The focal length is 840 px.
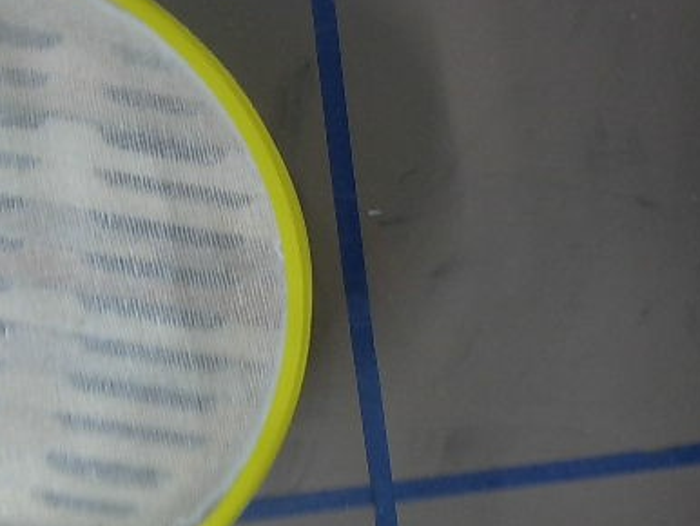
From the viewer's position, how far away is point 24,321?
0.917 feet

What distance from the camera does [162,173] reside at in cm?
27.7

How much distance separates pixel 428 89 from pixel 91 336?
178mm

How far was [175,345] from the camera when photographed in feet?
0.933

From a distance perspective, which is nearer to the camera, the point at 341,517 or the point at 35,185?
the point at 35,185

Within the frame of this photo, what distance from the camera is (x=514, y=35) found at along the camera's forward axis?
1.197ft

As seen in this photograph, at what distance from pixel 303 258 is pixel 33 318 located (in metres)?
0.095

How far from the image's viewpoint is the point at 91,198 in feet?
0.912

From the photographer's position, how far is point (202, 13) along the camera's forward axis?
14.23 inches

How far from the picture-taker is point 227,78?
0.814 feet

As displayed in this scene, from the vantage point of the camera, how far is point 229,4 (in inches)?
14.23

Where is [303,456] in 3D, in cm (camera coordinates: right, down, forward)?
(-2.0, 8.5, 37.0)

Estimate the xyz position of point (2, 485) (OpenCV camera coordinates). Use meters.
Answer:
(-0.117, 0.075, 0.281)

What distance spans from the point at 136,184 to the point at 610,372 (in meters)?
0.221

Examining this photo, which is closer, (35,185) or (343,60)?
(35,185)

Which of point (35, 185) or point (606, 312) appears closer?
point (35, 185)

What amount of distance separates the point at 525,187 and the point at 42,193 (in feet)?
0.657

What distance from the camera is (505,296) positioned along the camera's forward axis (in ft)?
1.212

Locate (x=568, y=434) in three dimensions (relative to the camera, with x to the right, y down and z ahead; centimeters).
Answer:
(9.7, 7.6, 37.2)

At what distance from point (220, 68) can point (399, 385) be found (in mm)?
176

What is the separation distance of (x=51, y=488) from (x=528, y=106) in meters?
0.245
